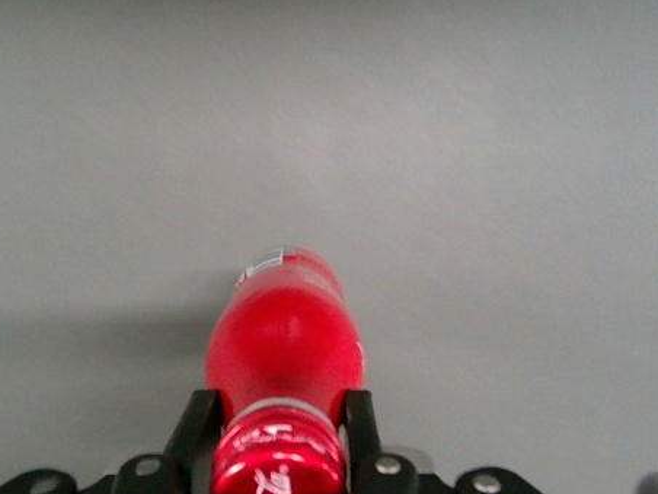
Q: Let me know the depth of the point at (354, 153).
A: 39.6 cm
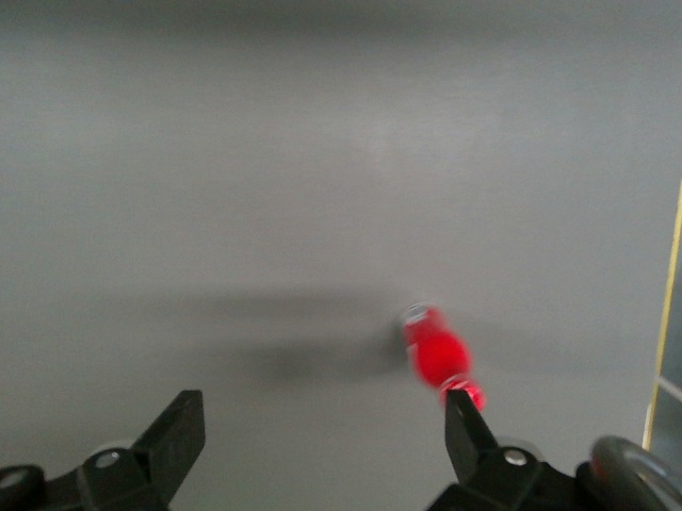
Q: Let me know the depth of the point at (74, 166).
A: 42.9 cm
